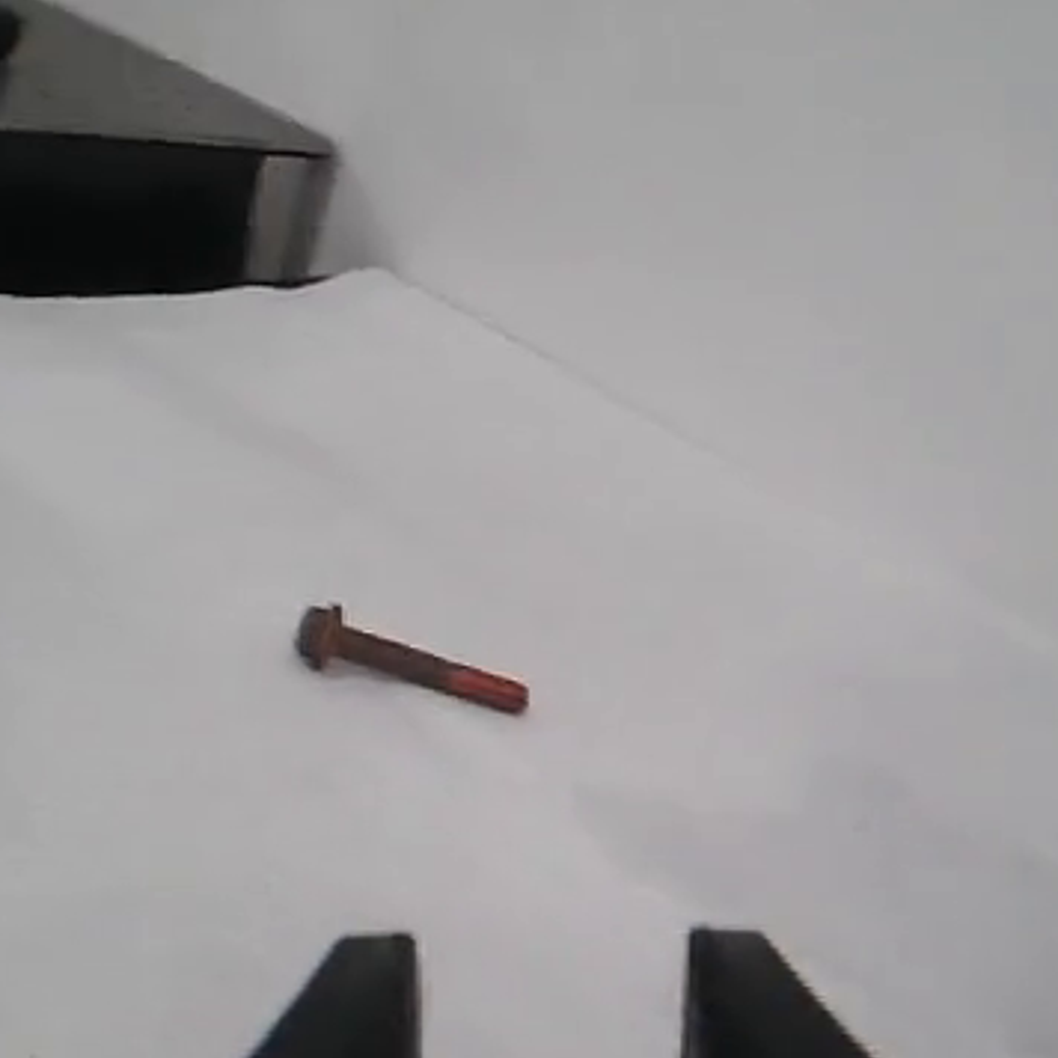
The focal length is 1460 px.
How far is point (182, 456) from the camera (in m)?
0.52
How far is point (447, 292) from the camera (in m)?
0.82
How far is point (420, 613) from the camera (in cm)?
48.3
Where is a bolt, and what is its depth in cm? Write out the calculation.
Location: (408, 661)
Endpoints: (299, 631), (525, 683)
Span in pixels = sqrt((525 - 299)^2 + (683 - 631)^2) = 232 px
Physical span: about 7.1 cm
Distance from the camera = focal length * physical span / span in pixels = 1460 * 7.1 / 232 = 44.7 cm
